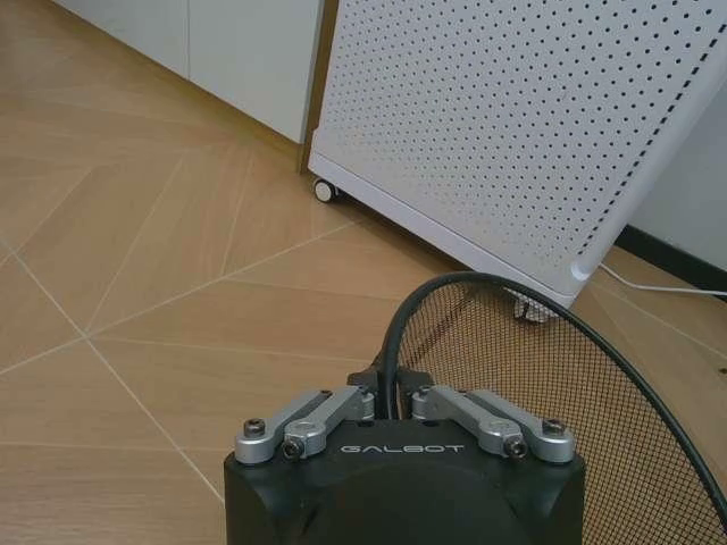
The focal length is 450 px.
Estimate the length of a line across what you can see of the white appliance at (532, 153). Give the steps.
Physical size ≈ 60.9 cm
Edges: (310, 153), (674, 153)
Apparent size = 674 − 310 = 364 px
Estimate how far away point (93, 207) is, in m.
0.75
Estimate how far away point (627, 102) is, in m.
0.53
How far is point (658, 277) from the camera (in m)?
1.01
